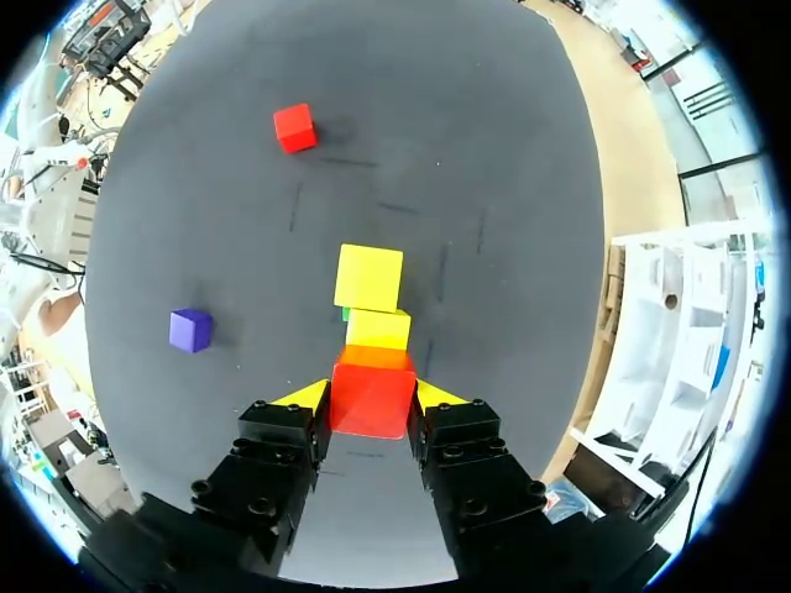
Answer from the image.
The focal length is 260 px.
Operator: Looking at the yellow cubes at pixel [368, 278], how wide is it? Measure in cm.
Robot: ~3.0 cm
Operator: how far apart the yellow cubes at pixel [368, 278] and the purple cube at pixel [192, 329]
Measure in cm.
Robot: ~16.3 cm
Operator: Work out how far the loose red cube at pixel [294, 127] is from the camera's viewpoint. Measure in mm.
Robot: ~175 mm
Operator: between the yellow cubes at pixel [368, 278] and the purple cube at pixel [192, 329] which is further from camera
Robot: the purple cube
